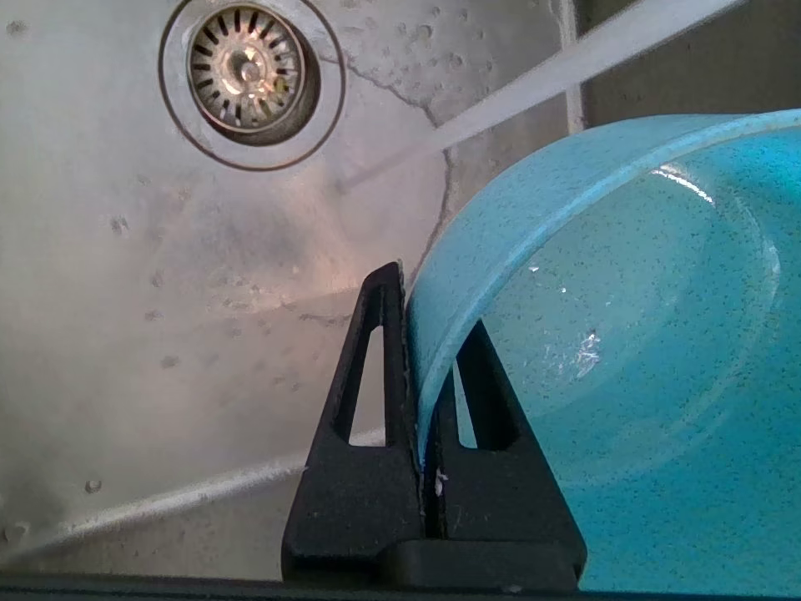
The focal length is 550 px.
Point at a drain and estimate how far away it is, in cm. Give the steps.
Position in the image: (249, 71)
Endpoints: (161, 85), (345, 85)
Span in pixels = 345 - 161 = 184 px
True span ≈ 12.3 cm
Depth = focal length · true span / span in pixels = 550 · 12.3 / 184 = 36.8 cm
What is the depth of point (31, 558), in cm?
35.7
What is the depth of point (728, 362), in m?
0.15
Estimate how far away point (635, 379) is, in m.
0.16
